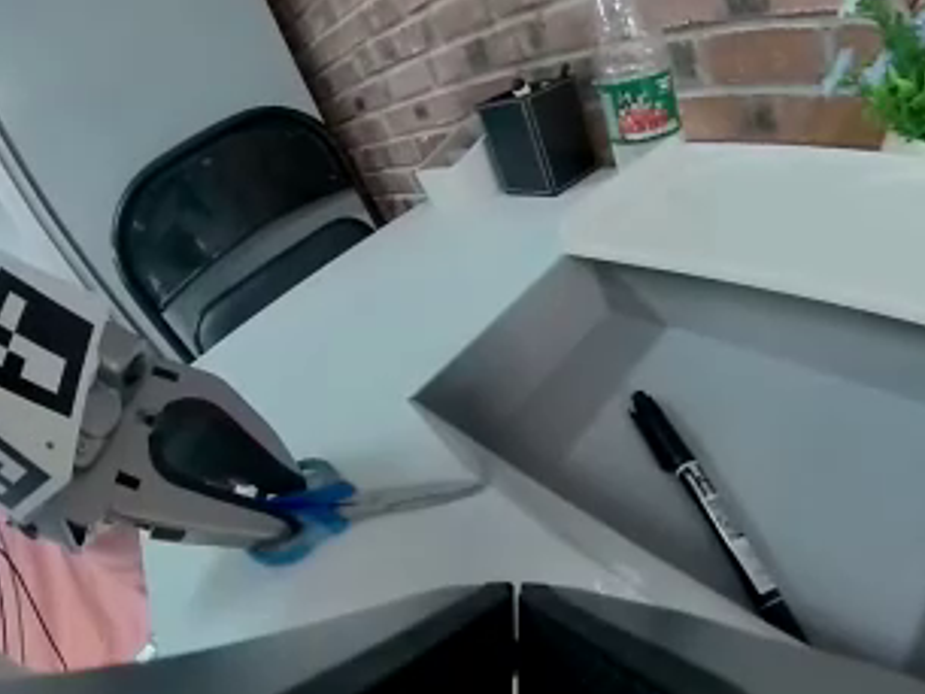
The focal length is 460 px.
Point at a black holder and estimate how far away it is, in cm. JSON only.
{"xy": [538, 134], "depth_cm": 45.9}
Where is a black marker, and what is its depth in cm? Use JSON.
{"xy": [647, 410], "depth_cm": 21.0}
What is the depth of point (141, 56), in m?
0.514
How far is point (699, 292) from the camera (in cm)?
22.2
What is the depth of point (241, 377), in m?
0.419
